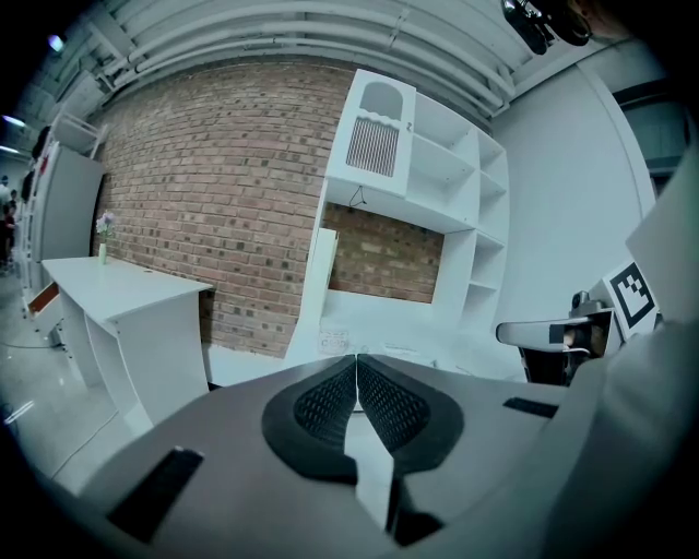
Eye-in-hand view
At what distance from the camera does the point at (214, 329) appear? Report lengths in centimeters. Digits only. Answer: 77.5
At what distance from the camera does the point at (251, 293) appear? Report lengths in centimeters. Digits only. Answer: 80.2
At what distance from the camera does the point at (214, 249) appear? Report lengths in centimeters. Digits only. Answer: 73.4
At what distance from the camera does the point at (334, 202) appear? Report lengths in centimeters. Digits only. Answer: 78.0
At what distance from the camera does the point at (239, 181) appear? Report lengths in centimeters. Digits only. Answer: 71.5
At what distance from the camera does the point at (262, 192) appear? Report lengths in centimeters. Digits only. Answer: 74.9
